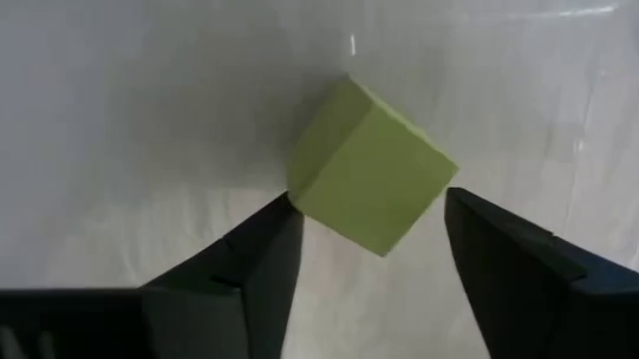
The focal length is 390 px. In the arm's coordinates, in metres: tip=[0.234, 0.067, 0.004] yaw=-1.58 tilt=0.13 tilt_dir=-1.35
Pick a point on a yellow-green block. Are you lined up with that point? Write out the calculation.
Yellow-green block: pixel (369, 174)
Going straight down, the gripper lands at: (383, 208)
Error right in the image ~ -0.008 m
Error up in the image ~ 0.018 m
Image right, in the arm's axes = (cos(yaw), sin(yaw)) = (cos(-1.58), sin(-1.58)) = (-0.009, -1.000)
Image up, in the arm's axes = (-sin(yaw), cos(yaw)) = (1.000, -0.009)
Move = error right * image right + error up * image up = -0.008 * (-0.009, -1.000) + 0.018 * (1.000, -0.009) = (0.018, 0.008) m
Target = tip + move = (0.234, 0.067) + (0.018, 0.008) = (0.252, 0.075) m
Length of the move = sqrt(0.018**2 + 0.008**2) = 0.01970 m
Lined up (within 0.02 m)? 0.01970 < 0.02, so yes
